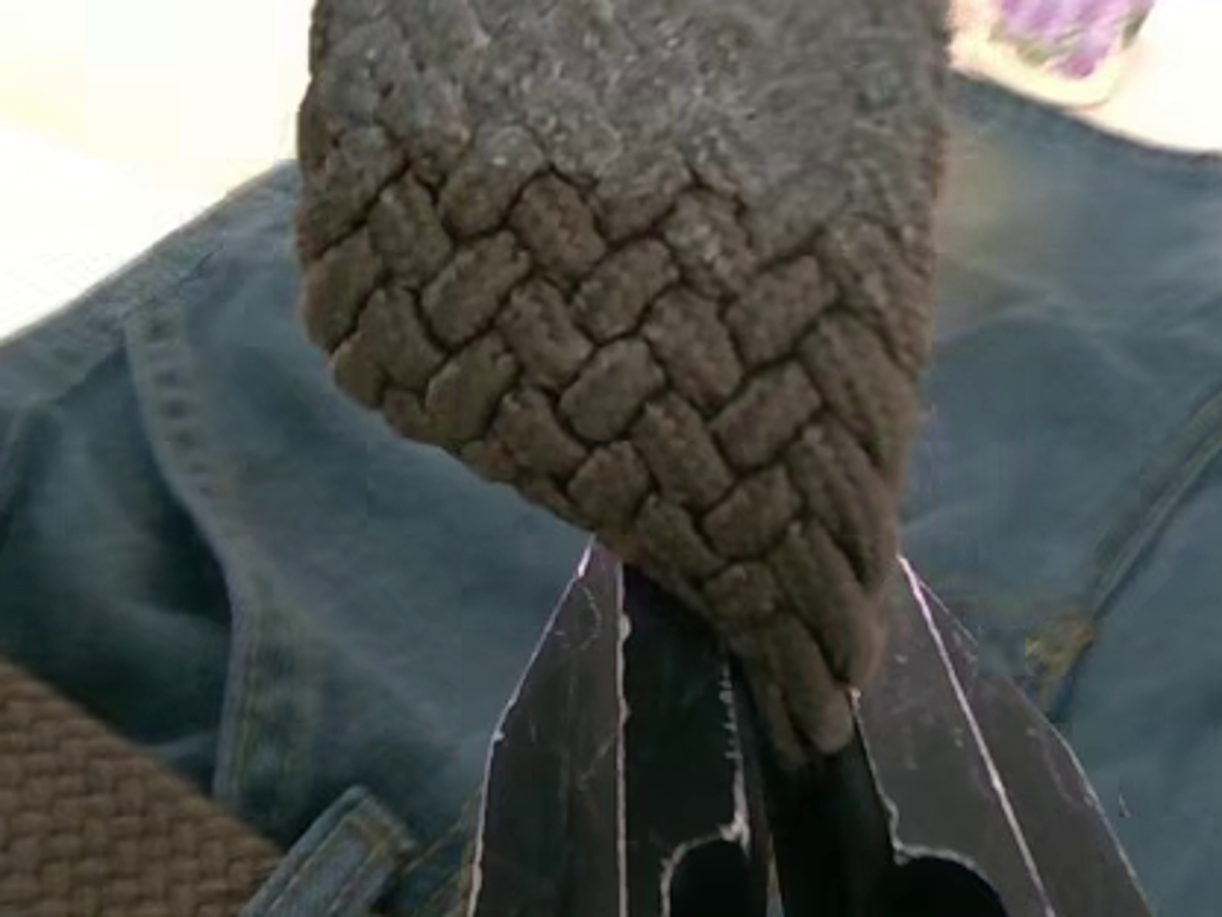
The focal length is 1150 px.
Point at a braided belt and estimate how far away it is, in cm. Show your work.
Pixel: (624, 130)
Endpoints: (302, 206), (936, 226)
Apparent size = √((936 - 302)² + (226 - 206)²) = 634 px
Real size ≈ 3.8 cm
Depth = focal length · real size / apparent size = 1150 · 3.8 / 634 = 6.9 cm
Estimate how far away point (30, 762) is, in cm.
16.1
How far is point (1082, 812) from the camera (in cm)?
6.3
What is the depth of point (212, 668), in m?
0.20
